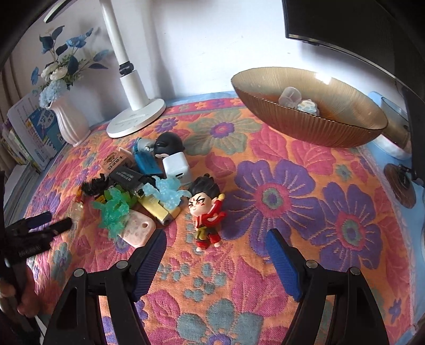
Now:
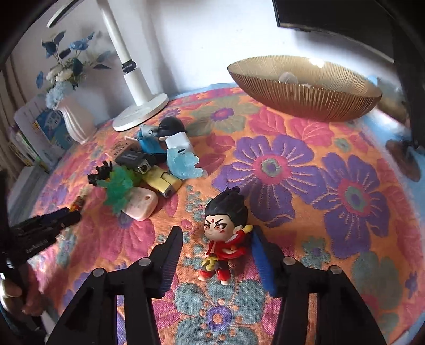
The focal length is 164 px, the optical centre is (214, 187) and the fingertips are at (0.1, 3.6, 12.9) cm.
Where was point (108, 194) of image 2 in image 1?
[103, 217]
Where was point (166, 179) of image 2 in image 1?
[164, 206]
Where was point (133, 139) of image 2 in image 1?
[128, 153]
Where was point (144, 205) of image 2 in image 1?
[142, 233]
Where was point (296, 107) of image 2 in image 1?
[300, 133]
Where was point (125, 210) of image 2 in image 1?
[122, 235]
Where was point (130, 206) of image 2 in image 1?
[127, 232]
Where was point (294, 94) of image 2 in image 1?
[300, 121]
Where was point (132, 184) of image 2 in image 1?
[128, 209]
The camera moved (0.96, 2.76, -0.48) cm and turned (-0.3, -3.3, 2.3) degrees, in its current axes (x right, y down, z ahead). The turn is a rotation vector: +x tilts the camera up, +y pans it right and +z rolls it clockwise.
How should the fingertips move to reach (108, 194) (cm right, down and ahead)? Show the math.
Same point in image 1: (103, 217)
Lens distortion: too large to triangulate
Depth by eye ≈ 15.6 cm
Right of the camera ≈ -11.8 cm
Down from the camera ≈ 0.8 cm
Offset = (right, down, depth) − fingertips = (-11.8, 0.8, 15.6) − (0.1, 3.6, 12.9) = (-11.9, -2.8, 2.7) cm
Is that point where the fingertips would close? no
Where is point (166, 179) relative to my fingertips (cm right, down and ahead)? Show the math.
Same point in image 1: (164, 206)
Lens distortion: small
With the camera's turn undone = (164, 206) rotated by (0.3, 3.3, -2.3) degrees = (175, 207)
Parallax in y = 207 − 179 = 28 px
Pixels from centre = 207 − 187 = 20 px
Depth = (focal length × move down − pixels from centre × move ahead) ÷ parallax = (164 × 2.76 − 20 × (-0.48)) ÷ 28 = (452.64 − (-9.6)) ÷ 28 = 462.24 ÷ 28 = 16.5 cm
Right of the camera = (x − centre x) × depth ÷ focal length = (166 − 214) × 16.5 ÷ 164 = -4.8 cm
Down from the camera = (y − centre y) × depth ÷ focal length = (179 − 187) × 16.5 ÷ 164 = -0.8 cm
Offset = (right, down, depth) − fingertips = (-4.8, -0.8, 16.5) − (0.1, 3.6, 12.9) = (-4.9, -4.4, 3.6) cm
Is that point where the fingertips would close? no
